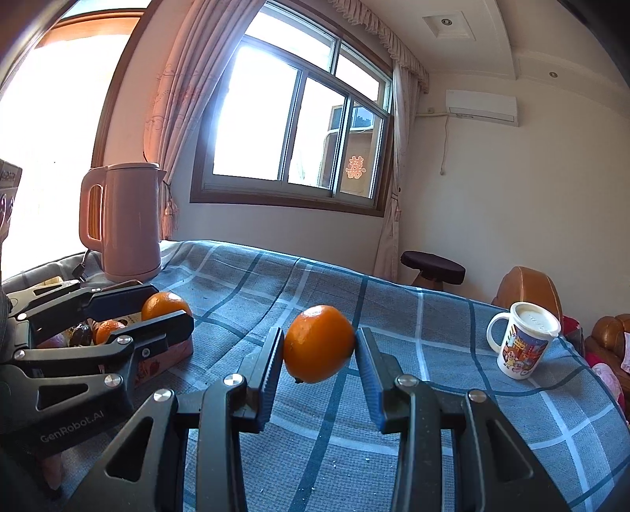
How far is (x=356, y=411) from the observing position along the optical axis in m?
0.207

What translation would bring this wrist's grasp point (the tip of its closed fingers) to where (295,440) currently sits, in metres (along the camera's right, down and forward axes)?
(-0.020, 0.106, 0.037)

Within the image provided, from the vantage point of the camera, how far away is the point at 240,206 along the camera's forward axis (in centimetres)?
127.7

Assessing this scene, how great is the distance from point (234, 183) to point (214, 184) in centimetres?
12.7

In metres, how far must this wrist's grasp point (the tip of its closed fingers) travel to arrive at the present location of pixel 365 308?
0.272

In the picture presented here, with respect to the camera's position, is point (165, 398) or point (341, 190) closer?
point (165, 398)

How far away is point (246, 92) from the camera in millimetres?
1101

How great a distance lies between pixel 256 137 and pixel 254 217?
1.670ft

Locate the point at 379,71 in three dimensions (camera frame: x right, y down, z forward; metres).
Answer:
(0.610, -1.960, 1.715)

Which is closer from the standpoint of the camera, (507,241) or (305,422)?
(305,422)

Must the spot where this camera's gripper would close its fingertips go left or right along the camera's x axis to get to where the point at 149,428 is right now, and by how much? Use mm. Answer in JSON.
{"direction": "left", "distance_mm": 55}

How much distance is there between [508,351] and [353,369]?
24.6 cm

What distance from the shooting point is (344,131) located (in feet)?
5.583

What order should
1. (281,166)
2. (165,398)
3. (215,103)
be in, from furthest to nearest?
(281,166), (215,103), (165,398)

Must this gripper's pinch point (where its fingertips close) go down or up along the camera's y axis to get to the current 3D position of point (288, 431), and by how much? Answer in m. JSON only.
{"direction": "down", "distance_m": 0.102}

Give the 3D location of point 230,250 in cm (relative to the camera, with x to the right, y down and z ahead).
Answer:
(-17.9, -4.2, 47.5)

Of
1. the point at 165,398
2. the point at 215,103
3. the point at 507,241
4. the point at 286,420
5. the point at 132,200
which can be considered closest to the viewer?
the point at 165,398

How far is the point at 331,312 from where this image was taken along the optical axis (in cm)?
11.7

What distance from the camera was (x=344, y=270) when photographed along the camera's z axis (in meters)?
0.440

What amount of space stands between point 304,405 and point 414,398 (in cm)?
17.2

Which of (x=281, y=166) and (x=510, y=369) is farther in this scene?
(x=281, y=166)

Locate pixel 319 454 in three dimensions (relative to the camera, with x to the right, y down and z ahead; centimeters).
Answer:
(0.1, 14.9, 15.6)

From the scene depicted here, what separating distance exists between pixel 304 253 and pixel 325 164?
729mm

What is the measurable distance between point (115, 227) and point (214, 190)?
0.917 m

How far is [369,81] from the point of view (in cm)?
184.1

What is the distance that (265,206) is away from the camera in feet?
4.585

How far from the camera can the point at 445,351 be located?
0.326 meters
